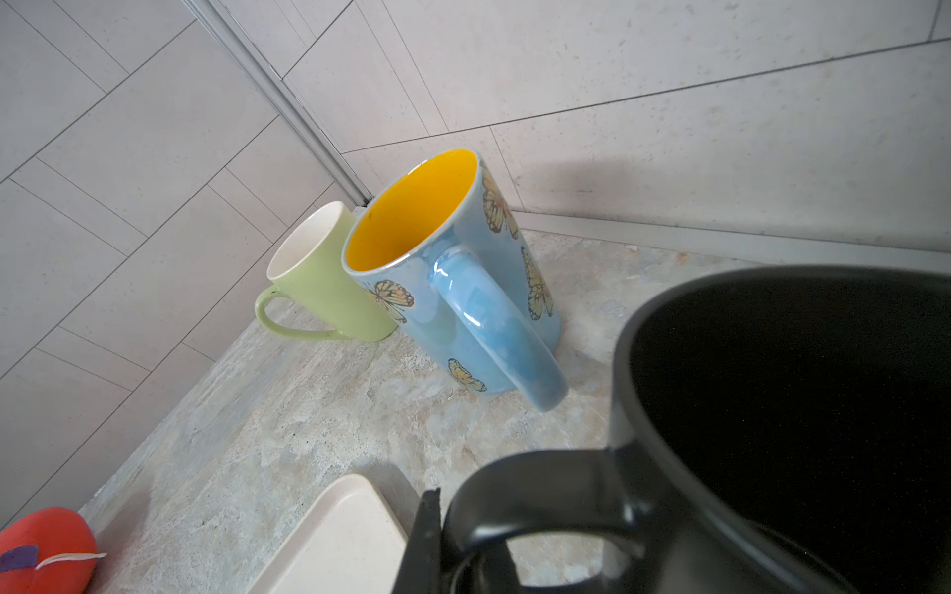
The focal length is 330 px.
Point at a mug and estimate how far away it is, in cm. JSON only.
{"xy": [437, 252], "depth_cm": 14.0}
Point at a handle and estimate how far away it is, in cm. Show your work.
Location: (460, 279)
Opposite edges: (441, 254), (560, 401)
Apparent size = sqrt((560 - 441)^2 + (401 - 254)^2) = 189 px
Physical size ≈ 8.1 cm
Depth = focal length * physical size / apparent size = 330 * 8.1 / 189 = 14.1 cm
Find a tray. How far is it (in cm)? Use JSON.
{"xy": [342, 551], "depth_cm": 21.0}
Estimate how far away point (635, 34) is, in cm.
17.4
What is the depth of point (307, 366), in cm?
37.3
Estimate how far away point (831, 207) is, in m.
0.172
